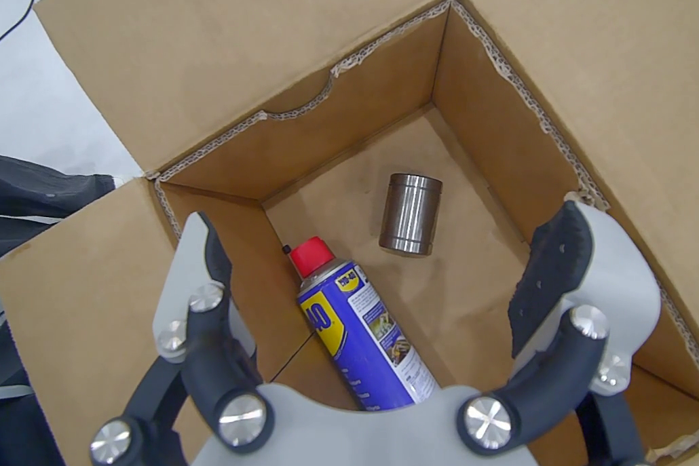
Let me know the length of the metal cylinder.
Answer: 0.074 m.
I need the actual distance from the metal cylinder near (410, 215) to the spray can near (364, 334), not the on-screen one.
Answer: 0.108 m.
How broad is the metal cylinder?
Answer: 0.048 m.
